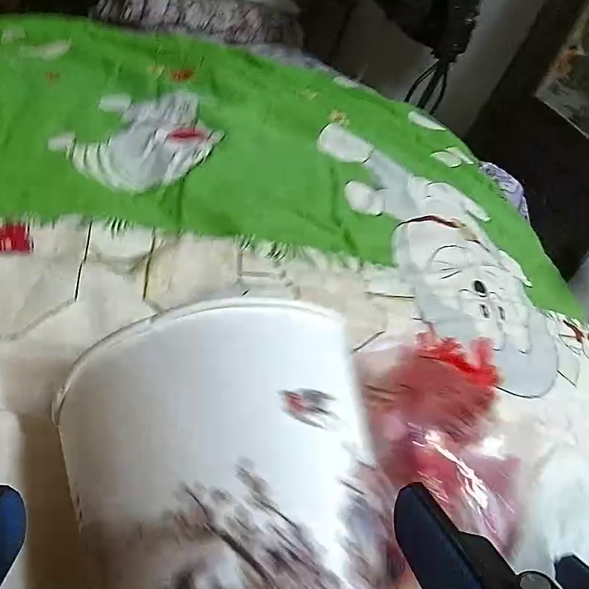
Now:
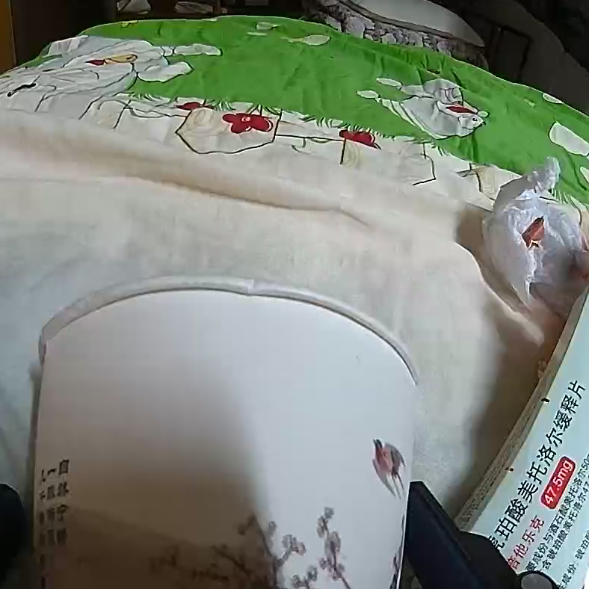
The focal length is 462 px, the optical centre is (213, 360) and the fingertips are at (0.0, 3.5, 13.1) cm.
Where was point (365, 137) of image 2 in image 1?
[17, 235]
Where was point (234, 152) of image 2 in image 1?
out of view
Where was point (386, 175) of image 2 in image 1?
[4, 316]
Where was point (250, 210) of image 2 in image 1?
out of view
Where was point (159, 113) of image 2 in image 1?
out of view
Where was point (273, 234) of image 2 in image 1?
out of view
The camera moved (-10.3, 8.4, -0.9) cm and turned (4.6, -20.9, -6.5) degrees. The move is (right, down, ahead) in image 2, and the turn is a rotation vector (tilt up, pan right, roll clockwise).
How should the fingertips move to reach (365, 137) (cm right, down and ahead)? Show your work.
Same point in image 1: (17, 235)
Lens distortion: too large to triangulate
Estimated depth ≈ 24.5 cm
Right of the camera ≈ 9.2 cm
Down from the camera ≈ -13.4 cm
Offset = (right, down, depth) − fingertips = (9.2, -13.4, 24.5) − (0.0, 3.5, 13.1) = (9.2, -16.9, 11.4) cm
Between the fingers? no
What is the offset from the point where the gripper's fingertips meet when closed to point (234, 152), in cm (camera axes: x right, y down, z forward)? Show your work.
Same point in image 1: out of view, so can't triangulate
Estimated depth ≈ 21.3 cm
Right of the camera ≈ 1.0 cm
Down from the camera ≈ -10.3 cm
Offset = (right, down, depth) − fingertips = (1.0, -10.3, 21.3) − (0.0, 3.5, 13.1) = (1.0, -13.8, 8.2) cm
Between the fingers? no
